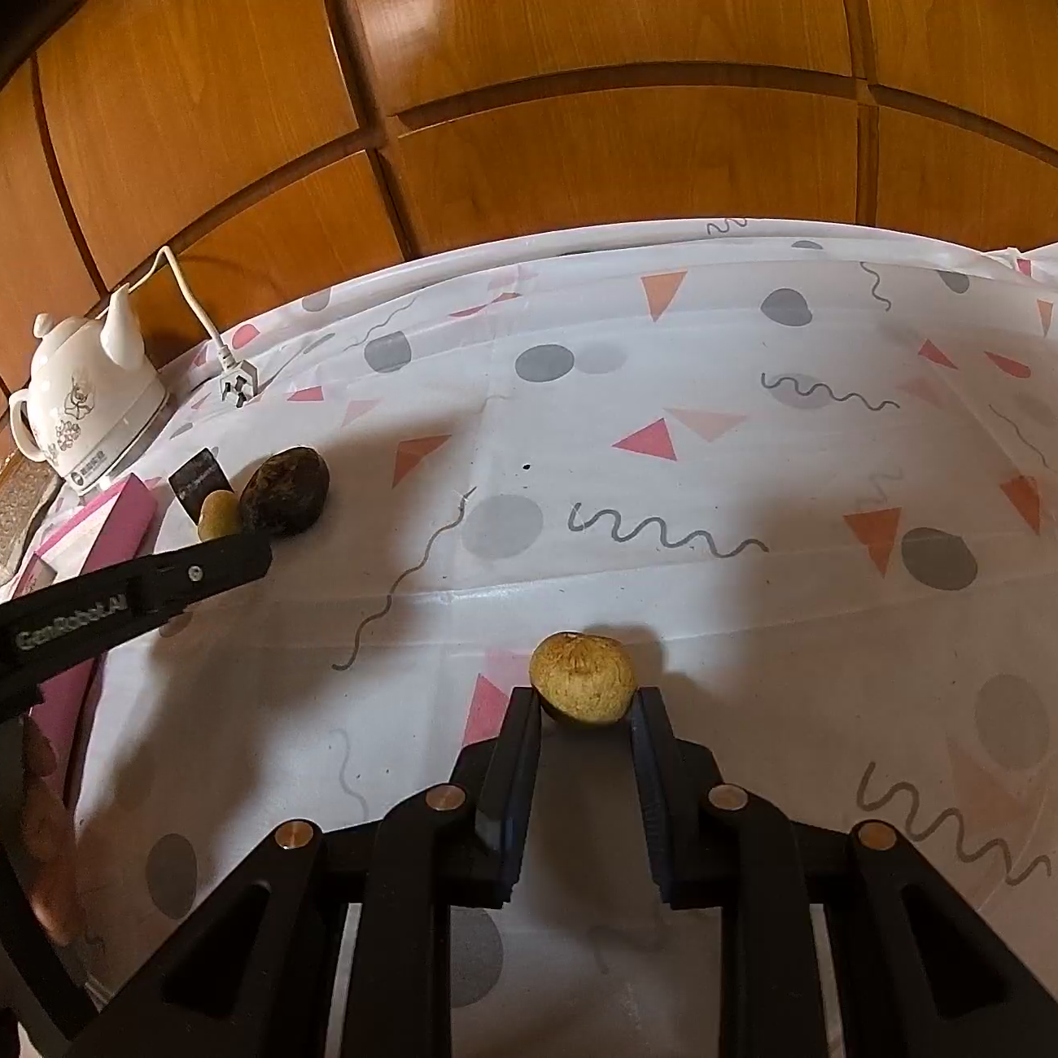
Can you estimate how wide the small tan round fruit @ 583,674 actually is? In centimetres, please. 2.7 cm
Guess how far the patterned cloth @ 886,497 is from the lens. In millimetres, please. 161 mm
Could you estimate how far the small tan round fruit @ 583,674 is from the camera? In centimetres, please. 11.6 cm
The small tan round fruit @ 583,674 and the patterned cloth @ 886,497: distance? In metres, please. 0.132 m
